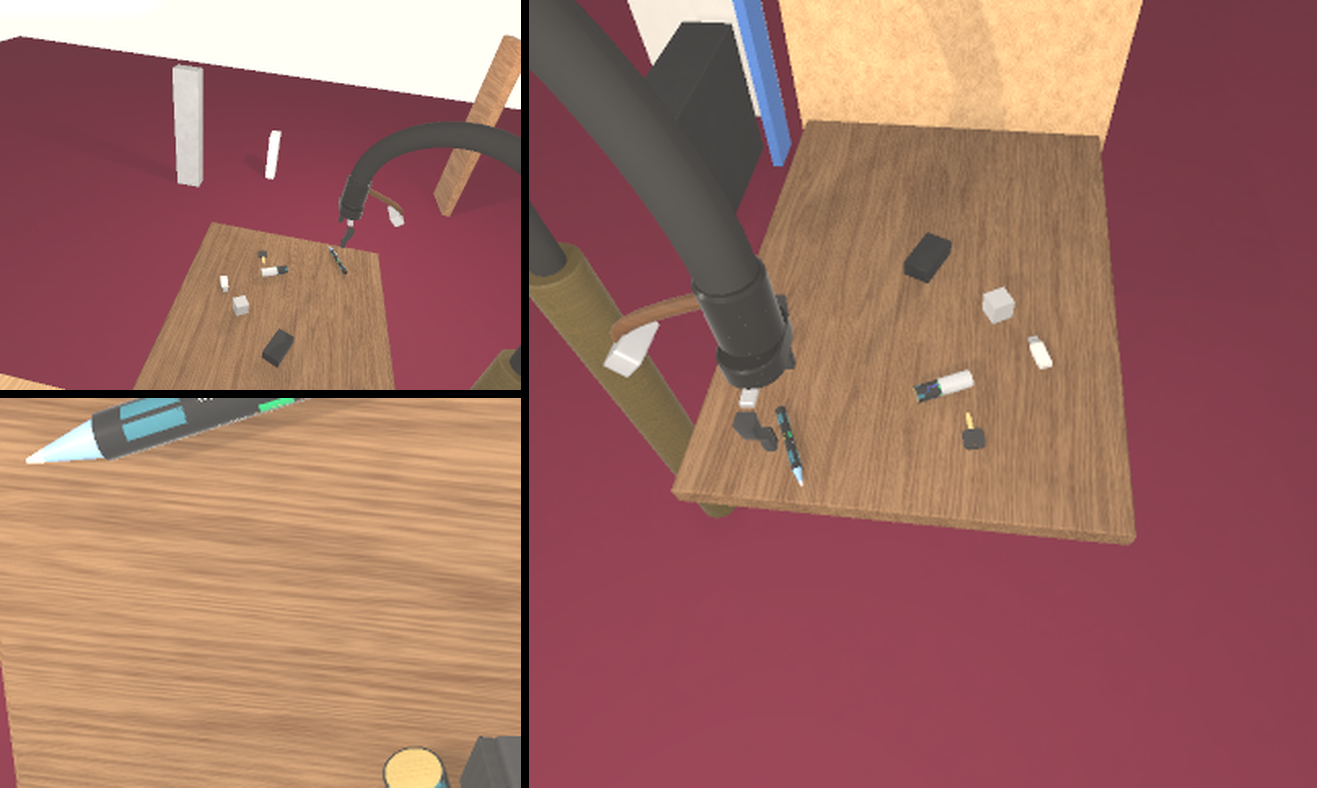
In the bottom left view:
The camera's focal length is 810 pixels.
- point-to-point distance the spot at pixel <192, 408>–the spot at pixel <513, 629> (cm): 12.3
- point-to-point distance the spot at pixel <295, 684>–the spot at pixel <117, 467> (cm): 10.0
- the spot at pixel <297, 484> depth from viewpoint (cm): 21.4
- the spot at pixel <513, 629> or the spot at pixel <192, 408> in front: spot at pixel <192, 408>
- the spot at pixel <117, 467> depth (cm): 21.0
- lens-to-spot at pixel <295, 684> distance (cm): 27.0
